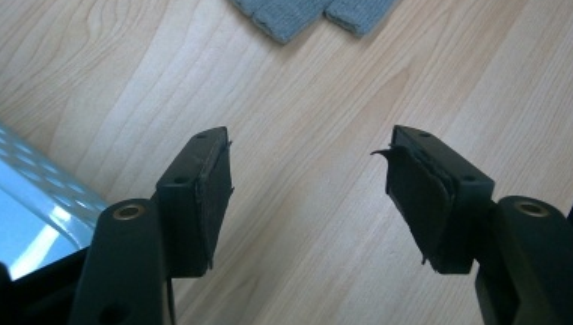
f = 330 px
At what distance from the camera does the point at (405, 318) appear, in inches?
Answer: Maybe 6.4 in.
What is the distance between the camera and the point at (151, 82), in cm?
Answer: I'd say 17.6 cm.
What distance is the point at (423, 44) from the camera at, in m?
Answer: It's roughly 0.195 m from the lens.
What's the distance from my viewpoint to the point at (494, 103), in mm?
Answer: That's 192 mm.
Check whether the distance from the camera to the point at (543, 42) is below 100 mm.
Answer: nope
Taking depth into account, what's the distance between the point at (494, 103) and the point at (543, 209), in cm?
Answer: About 14.7 cm, straight-line.
